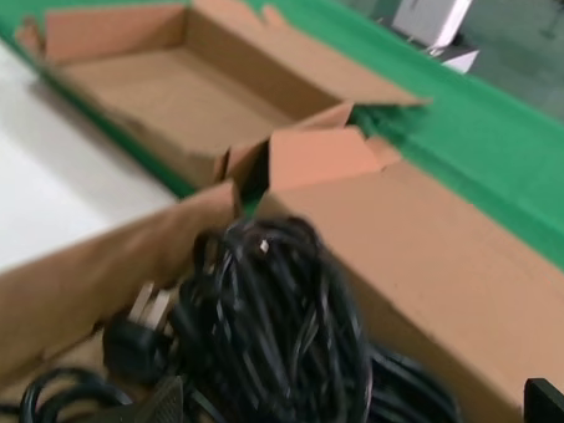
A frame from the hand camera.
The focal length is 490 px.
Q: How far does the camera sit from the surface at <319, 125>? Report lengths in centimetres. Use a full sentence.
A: The z-distance from the camera to the surface at <319, 125> is 44.2 cm.
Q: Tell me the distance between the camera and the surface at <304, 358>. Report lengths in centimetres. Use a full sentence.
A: The distance from the camera to the surface at <304, 358> is 25.8 cm.
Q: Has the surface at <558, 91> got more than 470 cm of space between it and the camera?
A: no
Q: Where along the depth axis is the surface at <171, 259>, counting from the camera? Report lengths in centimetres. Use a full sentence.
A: Measured from the camera, the surface at <171, 259> is 31.9 cm away.
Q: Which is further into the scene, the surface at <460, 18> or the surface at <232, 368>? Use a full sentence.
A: Checking the surface at <460, 18> against the surface at <232, 368>, the farther from the camera turns out to be the surface at <460, 18>.
